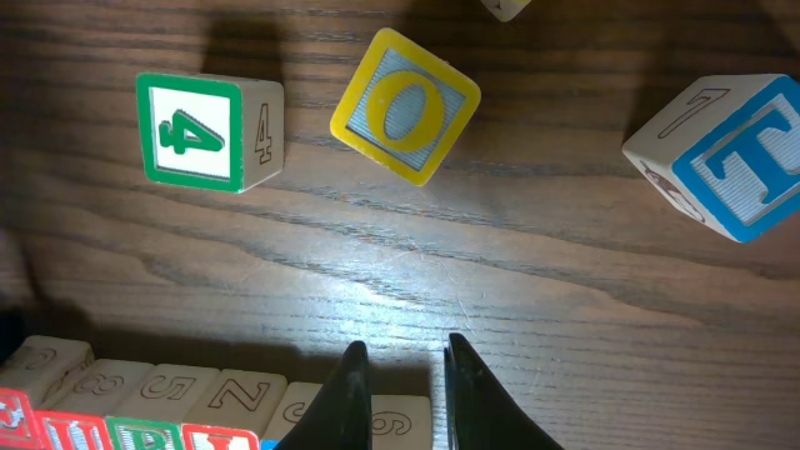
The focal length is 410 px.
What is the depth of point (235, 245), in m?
0.154
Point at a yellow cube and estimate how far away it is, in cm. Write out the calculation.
Position in the image: (409, 101)
Opposite edges: (372, 159), (435, 57)
Span in the image = √((435 − 372)² + (159 − 57)²) = 120 px
Physical span ≈ 2.9 cm
Distance = focal length × physical span / span in the image = 410 × 2.9 / 120 = 9.9 cm
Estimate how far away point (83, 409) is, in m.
0.153
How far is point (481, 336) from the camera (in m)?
0.154
